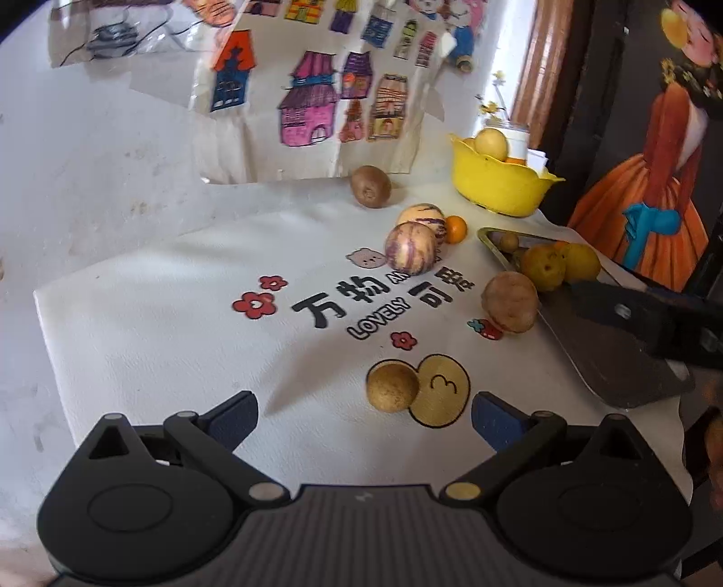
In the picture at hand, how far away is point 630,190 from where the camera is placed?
675 mm

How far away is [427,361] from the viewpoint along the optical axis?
0.712 feet

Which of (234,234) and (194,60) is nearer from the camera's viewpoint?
(194,60)

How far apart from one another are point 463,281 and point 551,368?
0.12 meters

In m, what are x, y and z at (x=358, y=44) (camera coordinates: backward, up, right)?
(-0.289, 0.307, -0.007)

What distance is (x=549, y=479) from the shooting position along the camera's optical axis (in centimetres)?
5.6

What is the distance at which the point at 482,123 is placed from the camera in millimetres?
540

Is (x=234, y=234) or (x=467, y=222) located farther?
(x=467, y=222)

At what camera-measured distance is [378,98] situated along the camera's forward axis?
0.37 m

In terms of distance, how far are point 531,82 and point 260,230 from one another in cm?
59.6

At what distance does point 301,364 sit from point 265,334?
0.03 meters

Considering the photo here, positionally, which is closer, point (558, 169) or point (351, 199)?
point (351, 199)

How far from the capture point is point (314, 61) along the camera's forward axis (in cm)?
27.3

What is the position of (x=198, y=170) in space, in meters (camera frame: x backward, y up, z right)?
(-0.245, 0.124, -0.143)

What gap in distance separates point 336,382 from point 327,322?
5.3cm

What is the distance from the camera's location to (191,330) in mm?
194

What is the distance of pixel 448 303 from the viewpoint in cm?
27.7

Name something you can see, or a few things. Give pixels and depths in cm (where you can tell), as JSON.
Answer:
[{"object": "small tan round fruit", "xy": [392, 387], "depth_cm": 16.6}, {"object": "orange-dress painting", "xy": [651, 190]}, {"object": "white printed cloth", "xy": [158, 325], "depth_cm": 19.0}]
